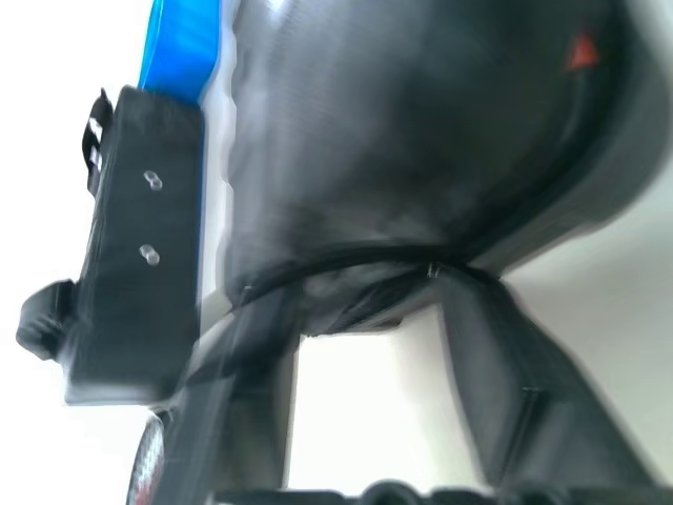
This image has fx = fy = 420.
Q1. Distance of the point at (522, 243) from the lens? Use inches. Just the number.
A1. 3.4

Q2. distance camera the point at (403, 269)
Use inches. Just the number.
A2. 3.7

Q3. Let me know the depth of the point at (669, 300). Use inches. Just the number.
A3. 3.1

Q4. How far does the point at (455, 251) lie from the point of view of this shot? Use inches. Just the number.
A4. 3.5

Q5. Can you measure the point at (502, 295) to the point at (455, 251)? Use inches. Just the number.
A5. 0.6

